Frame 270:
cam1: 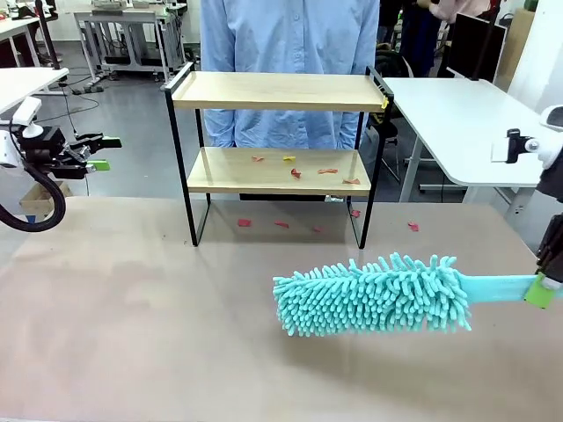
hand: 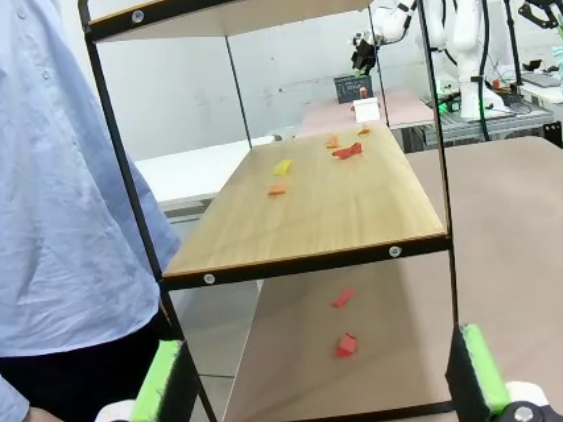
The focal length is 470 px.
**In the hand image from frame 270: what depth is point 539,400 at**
9.5cm

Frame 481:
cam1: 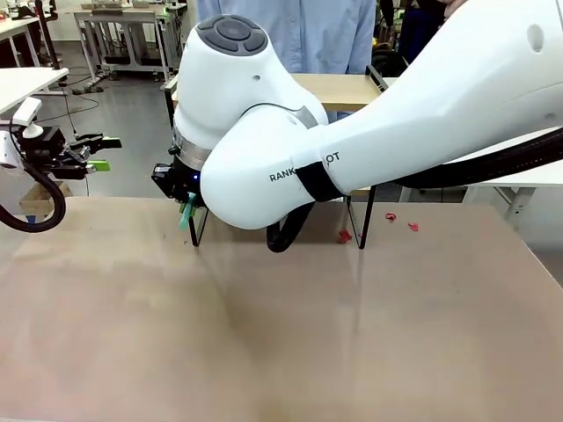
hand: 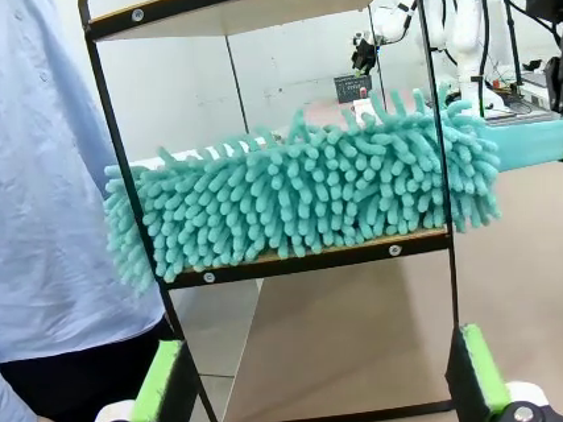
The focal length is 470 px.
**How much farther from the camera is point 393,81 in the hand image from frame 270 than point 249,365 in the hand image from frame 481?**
260.1cm

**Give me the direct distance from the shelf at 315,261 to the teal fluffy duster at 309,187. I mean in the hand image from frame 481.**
5.5cm

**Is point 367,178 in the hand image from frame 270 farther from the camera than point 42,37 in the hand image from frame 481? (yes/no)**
no

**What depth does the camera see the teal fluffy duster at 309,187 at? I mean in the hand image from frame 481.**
28.5cm

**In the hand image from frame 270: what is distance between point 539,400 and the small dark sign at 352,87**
225.7cm

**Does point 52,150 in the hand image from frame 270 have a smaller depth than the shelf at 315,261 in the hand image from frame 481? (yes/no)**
no

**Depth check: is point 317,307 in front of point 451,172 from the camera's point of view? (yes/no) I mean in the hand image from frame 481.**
no

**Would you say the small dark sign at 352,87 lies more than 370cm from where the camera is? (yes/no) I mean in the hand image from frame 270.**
no

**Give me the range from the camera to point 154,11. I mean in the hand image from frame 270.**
26.7cm

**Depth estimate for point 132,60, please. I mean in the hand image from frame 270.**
240.7cm

